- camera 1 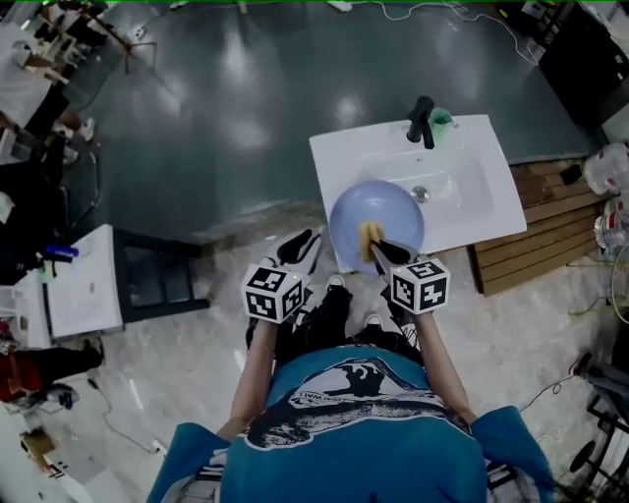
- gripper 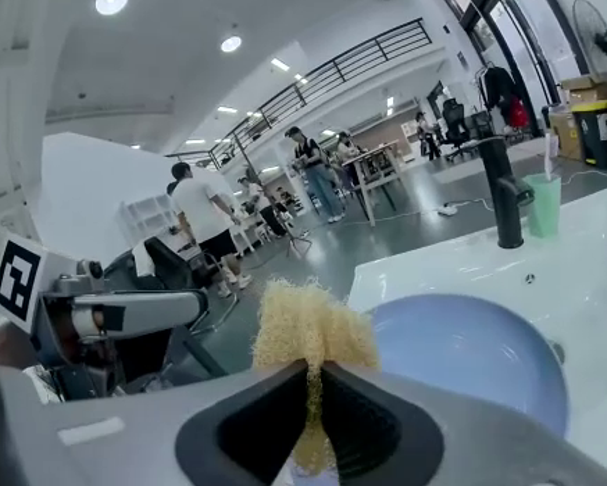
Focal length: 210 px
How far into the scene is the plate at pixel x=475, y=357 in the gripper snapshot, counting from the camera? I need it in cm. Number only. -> 14.4
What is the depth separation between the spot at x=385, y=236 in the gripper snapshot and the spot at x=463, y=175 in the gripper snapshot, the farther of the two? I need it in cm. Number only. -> 33.3
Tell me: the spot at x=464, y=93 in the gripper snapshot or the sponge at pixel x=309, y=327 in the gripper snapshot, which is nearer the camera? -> sponge at pixel x=309, y=327 in the gripper snapshot
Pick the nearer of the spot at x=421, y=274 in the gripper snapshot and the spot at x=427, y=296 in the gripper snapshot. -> spot at x=427, y=296 in the gripper snapshot
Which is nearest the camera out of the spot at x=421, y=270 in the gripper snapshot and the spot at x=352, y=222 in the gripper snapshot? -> spot at x=421, y=270 in the gripper snapshot
